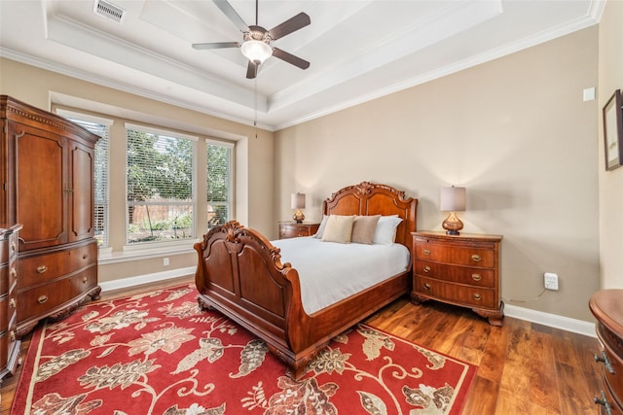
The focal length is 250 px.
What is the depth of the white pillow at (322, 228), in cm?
390.0
